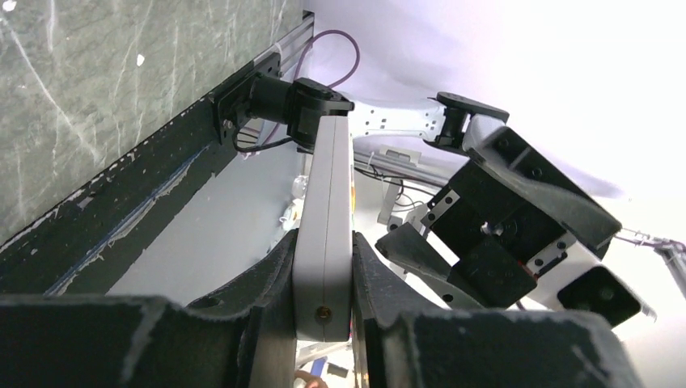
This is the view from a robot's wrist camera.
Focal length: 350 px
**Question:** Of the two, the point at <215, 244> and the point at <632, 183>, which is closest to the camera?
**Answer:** the point at <215, 244>

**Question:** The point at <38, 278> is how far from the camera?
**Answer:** 26.8 centimetres

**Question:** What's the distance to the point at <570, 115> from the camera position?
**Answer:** 75.0 centimetres

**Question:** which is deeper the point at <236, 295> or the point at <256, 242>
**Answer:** the point at <256, 242>

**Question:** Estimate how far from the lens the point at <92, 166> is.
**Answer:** 28.9 centimetres

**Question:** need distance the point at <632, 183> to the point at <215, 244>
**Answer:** 97.2 centimetres

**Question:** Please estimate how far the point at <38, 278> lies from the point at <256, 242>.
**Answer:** 51.9 centimetres

